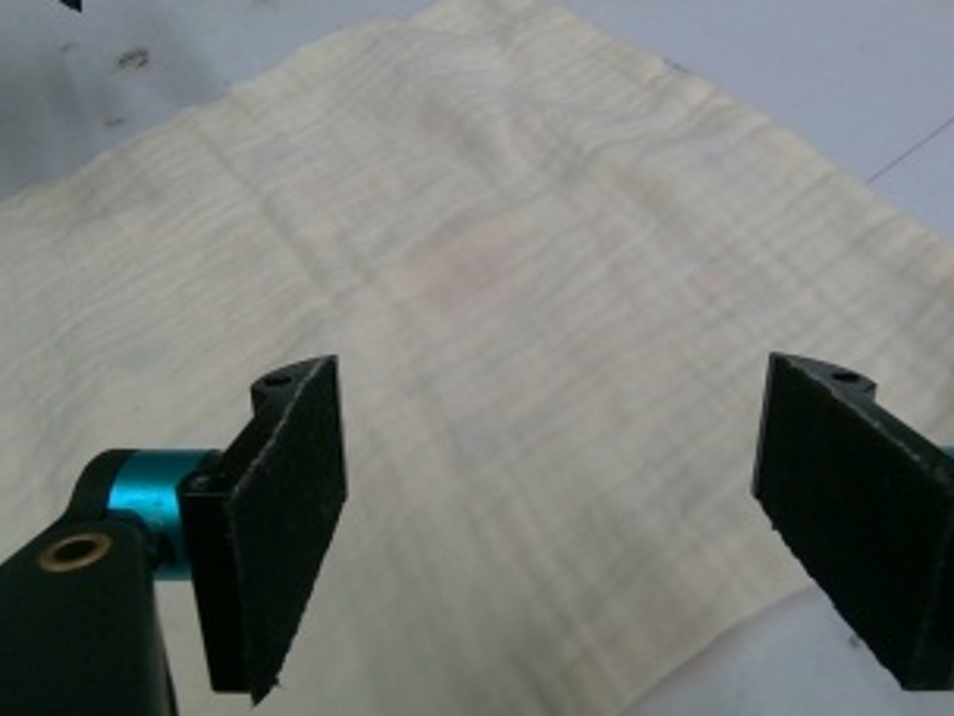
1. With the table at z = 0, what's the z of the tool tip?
roughly 6cm
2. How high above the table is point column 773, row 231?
roughly 0cm
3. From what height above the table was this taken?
roughly 15cm
